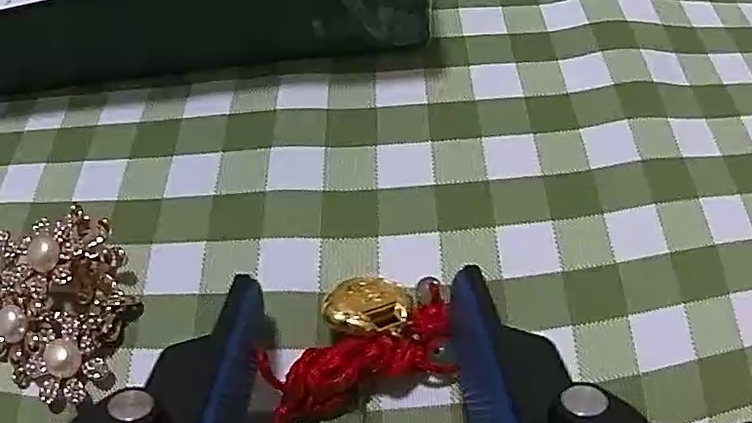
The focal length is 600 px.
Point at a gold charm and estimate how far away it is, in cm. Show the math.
Pixel: (358, 307)
Endpoints: (322, 306), (413, 306)
Size in the image = 413 - 322 = 91 px
True size ~ 1.9 cm
Depth = focal length * true size / size in the image = 600 * 1.9 / 91 = 12.5 cm
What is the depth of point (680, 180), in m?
0.15
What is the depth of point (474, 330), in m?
0.10
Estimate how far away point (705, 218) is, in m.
0.14
